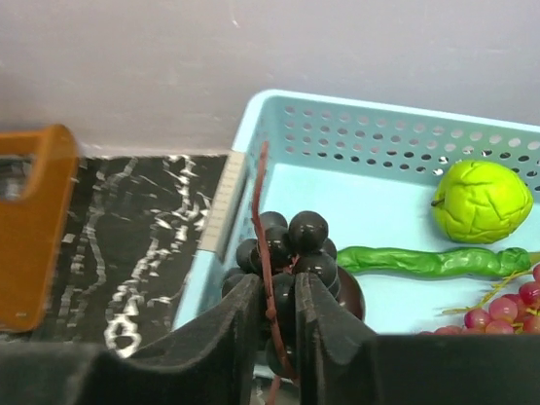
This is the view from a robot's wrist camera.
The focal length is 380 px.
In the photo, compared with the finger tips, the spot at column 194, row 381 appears lower.
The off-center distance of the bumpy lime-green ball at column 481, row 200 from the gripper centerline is 6 inches right.
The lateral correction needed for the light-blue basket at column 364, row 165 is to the right.
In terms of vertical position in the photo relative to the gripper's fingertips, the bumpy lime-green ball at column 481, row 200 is further up.
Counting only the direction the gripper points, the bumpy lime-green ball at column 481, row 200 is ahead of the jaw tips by 5 inches.
